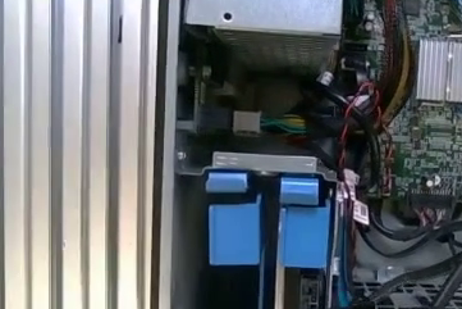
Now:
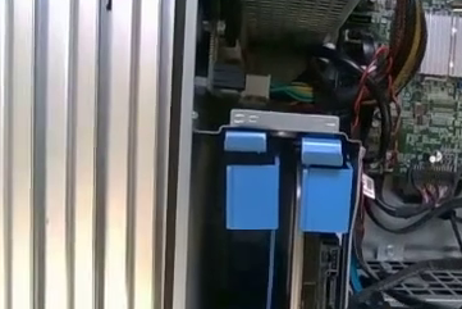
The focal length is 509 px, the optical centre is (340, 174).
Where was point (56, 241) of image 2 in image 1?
[72, 262]
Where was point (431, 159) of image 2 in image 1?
[429, 183]
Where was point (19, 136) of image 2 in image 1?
[37, 164]
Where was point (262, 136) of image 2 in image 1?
[243, 177]
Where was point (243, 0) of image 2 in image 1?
[229, 44]
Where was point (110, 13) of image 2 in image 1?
[120, 46]
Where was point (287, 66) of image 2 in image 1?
[285, 95]
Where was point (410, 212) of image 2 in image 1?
[408, 235]
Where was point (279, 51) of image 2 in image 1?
[278, 81]
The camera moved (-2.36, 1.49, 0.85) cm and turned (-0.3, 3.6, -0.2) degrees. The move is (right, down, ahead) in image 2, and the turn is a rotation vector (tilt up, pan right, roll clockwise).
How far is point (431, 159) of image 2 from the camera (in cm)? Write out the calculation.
Same point in image 1: (429, 183)
Lens distortion: small
Without the rotation = (429, 183) rotated by (0.3, -3.6, 0.2) degrees = (396, 181)
Disparity in x = 396 - 431 = -35 px
Pixels from centre = 396 - 340 = 56 px
Depth = (focal length × move right - pixels from centre × move ahead) / disparity = (509 × (-2.36) - 56 × 0.85) / (-35) = (-1201.24 - 47.6) / (-35) = -1248.84 / (-35) = 35.7 cm
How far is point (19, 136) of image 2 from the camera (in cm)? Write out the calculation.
Same point in image 1: (37, 164)
Lens distortion: small
Without the rotation = (37, 164) rotated by (0.3, -3.6, 0.2) degrees = (-8, 160)
Disparity in x = -8 - 19 = -27 px
Pixels from centre = -8 - 340 = -348 px
Depth = (focal length × move right - pixels from centre × move ahead) / disparity = (509 × (-2.36) - (-348) × 0.85) / (-27) = (-1201.24 - (-295.8)) / (-27) = -905.44 / (-27) = 33.5 cm
